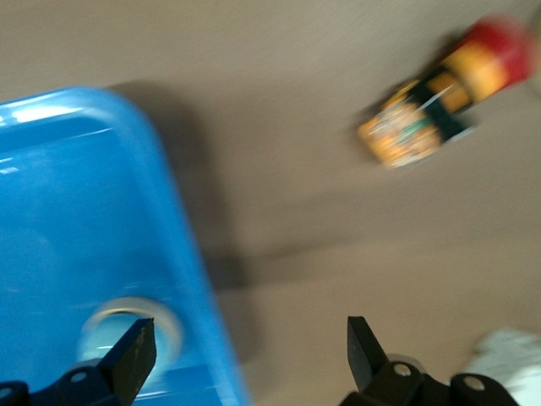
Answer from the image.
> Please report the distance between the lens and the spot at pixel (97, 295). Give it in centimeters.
Somewhere near 23.3 centimeters.
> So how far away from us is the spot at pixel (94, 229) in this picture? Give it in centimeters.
It's about 21.4 centimeters away.
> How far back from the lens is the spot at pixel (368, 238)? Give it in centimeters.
It's roughly 22.3 centimeters from the lens.
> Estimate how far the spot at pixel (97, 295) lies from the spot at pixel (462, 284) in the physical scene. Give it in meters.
Looks like 0.264 meters.
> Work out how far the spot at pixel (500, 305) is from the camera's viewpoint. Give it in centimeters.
Around 24.4 centimeters.
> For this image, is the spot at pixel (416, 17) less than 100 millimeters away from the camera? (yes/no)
no
